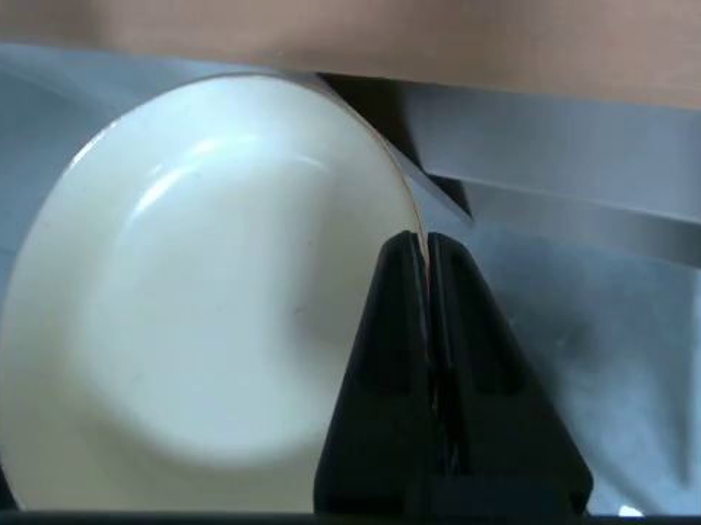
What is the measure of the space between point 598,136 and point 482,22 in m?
0.379

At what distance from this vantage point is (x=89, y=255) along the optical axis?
0.169 meters

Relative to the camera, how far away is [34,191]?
2.053ft

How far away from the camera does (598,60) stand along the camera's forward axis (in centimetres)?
15.8

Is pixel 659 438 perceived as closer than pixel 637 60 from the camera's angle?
No

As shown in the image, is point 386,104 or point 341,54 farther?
point 386,104

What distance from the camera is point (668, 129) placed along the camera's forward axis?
45.9cm

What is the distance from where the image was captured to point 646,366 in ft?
2.564

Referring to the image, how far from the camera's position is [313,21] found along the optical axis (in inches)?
8.28

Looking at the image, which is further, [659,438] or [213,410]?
[659,438]

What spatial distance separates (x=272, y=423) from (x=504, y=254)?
82.4cm

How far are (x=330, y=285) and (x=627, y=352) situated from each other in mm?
823

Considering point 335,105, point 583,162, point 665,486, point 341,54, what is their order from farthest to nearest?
point 665,486, point 583,162, point 341,54, point 335,105

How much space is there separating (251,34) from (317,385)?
0.166 m

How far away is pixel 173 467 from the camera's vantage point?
153mm

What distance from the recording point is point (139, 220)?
173 mm

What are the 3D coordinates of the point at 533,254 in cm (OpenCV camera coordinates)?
(34.8, -1.5, 88.4)

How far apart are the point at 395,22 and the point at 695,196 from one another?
407mm

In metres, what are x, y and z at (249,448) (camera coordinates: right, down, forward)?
(-0.032, 0.059, 0.153)

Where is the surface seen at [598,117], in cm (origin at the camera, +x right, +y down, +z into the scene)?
(26.5, -15.5, 49.0)

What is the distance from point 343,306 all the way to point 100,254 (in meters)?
0.088

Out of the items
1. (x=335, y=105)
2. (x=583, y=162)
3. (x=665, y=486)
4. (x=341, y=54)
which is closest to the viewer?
(x=335, y=105)

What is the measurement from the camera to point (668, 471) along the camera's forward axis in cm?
75.3
